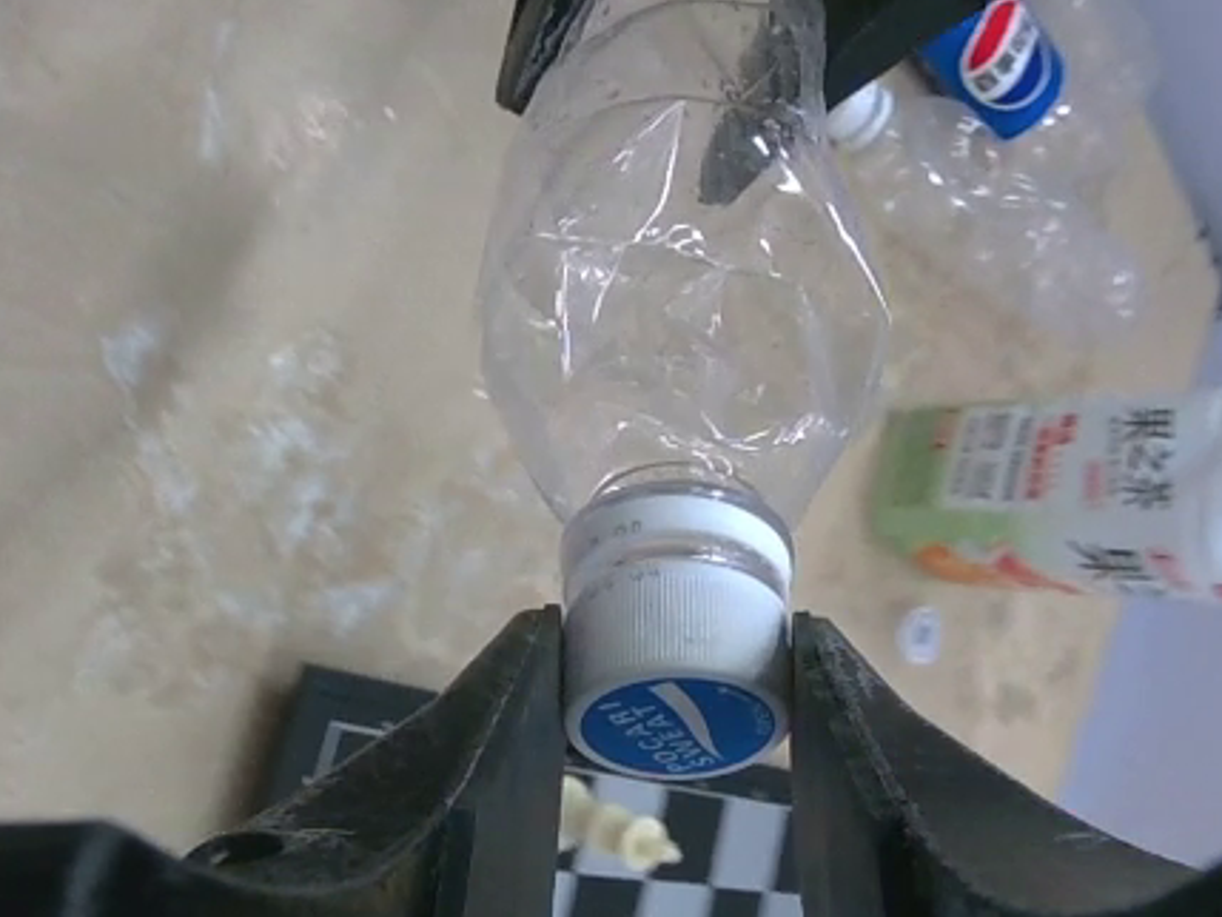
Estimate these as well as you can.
Does the cap located at x=676, y=568 measure under 50 mm across?
Yes
Find the cap located at x=676, y=568 in the image. Is the labelled bottle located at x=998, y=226 to the right or left of it?
Right
depth check: moving the labelled bottle to the cap located at x=676, y=568, does it go closer to the camera or farther from it?
Closer
Image-space vertical direction of the labelled bottle relative to the cap located at x=676, y=568: up or down?
Up
